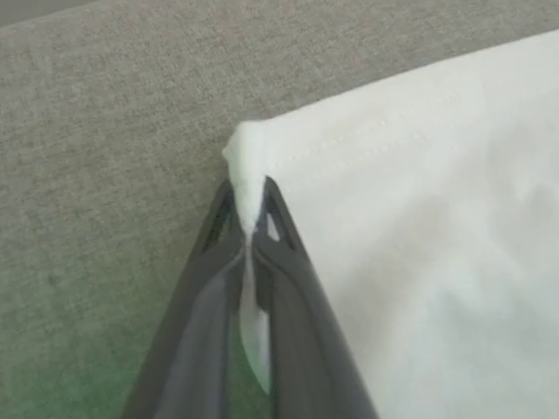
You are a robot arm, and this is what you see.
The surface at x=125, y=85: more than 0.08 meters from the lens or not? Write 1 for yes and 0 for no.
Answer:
1
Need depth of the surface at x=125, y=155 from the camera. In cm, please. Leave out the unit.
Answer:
10.0
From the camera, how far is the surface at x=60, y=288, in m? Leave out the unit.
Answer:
0.091
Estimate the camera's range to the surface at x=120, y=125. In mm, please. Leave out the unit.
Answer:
103
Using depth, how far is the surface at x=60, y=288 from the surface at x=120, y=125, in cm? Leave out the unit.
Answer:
4.3
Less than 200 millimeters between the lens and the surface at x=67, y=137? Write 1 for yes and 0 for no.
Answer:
1
